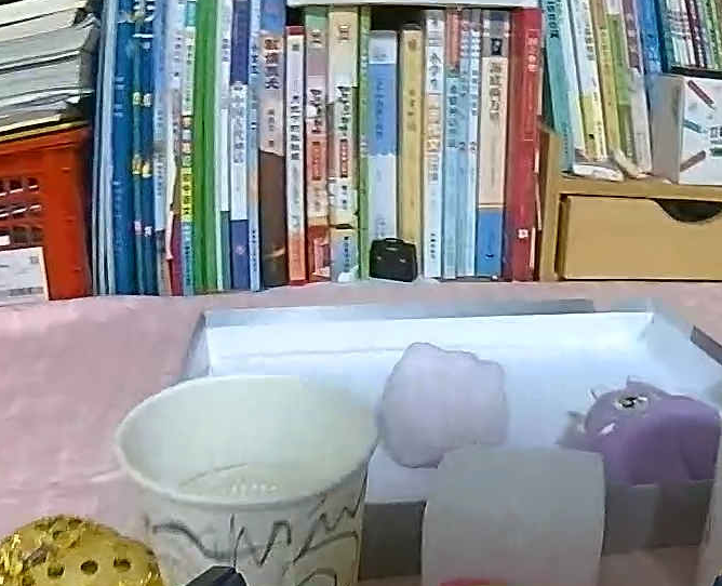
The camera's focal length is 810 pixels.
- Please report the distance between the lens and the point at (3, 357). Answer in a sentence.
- From the viewpoint of this photo, the point at (3, 357) is 50.6 cm away.
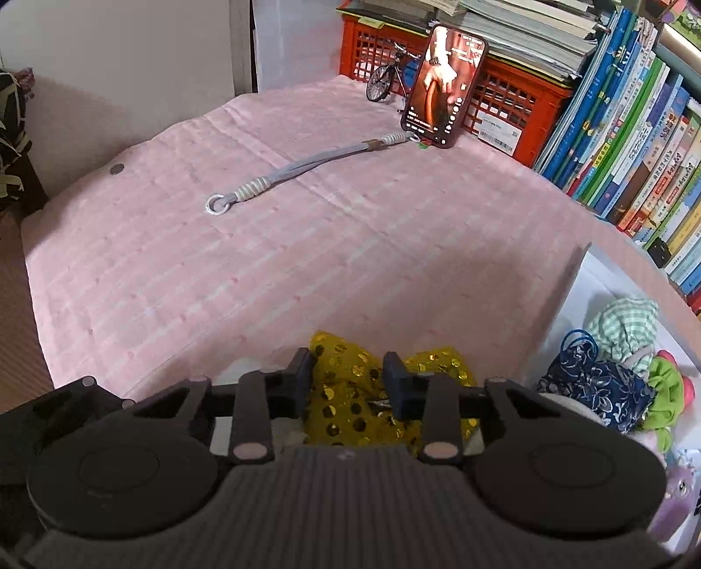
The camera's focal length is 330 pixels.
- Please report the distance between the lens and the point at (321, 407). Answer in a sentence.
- From the viewpoint of this photo, the point at (321, 407) is 12.9 cm away.
